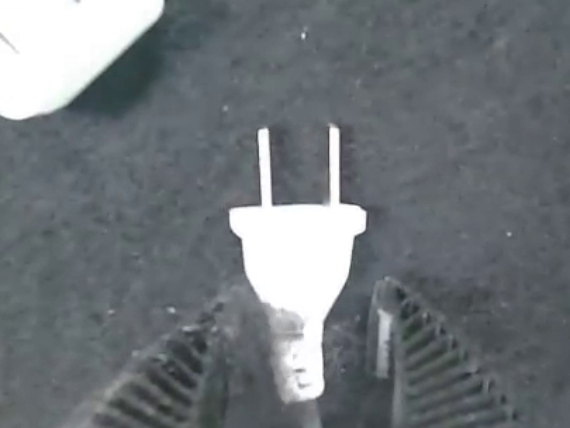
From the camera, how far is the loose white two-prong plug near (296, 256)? Roughly 0.110m.
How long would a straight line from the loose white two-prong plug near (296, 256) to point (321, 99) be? Roughly 0.030m.
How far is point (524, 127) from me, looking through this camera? Roughly 0.121m.
